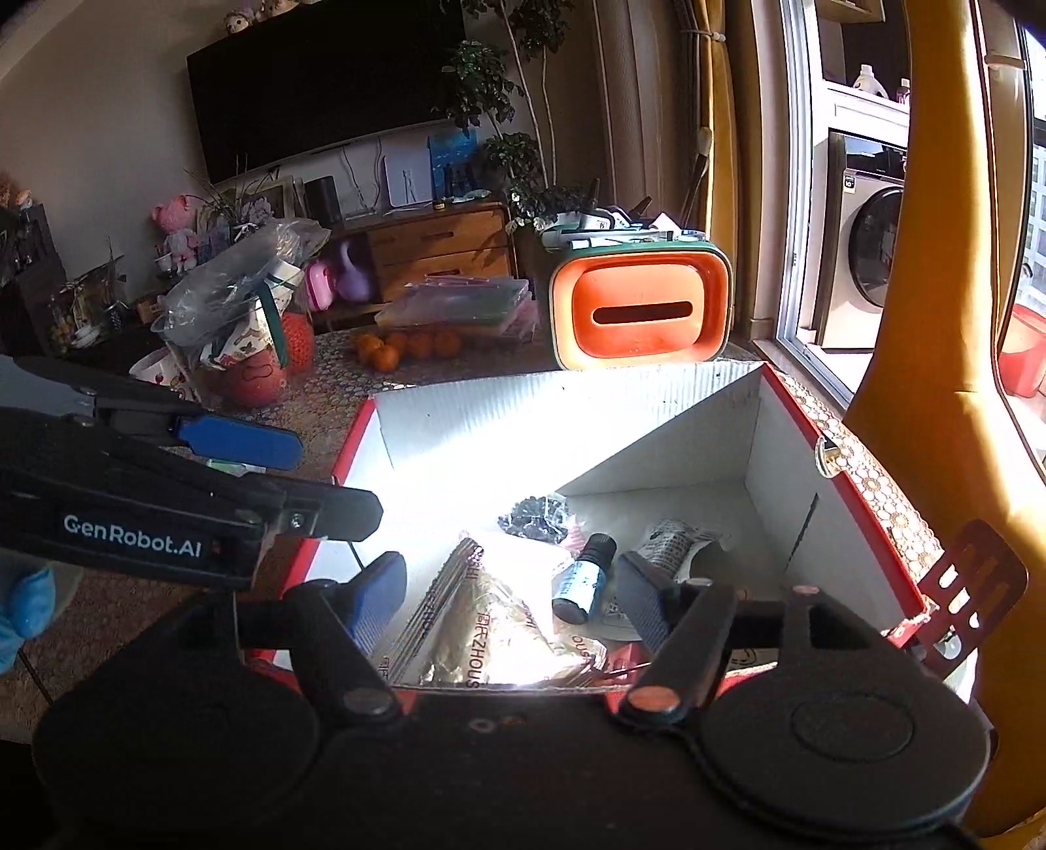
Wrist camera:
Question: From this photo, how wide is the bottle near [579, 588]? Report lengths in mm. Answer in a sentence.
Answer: To fit around the bottle near [579, 588], the fingers should spread 24 millimeters.

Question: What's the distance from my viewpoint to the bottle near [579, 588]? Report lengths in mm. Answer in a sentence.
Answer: The estimated depth of the bottle near [579, 588] from the camera is 278 millimeters.

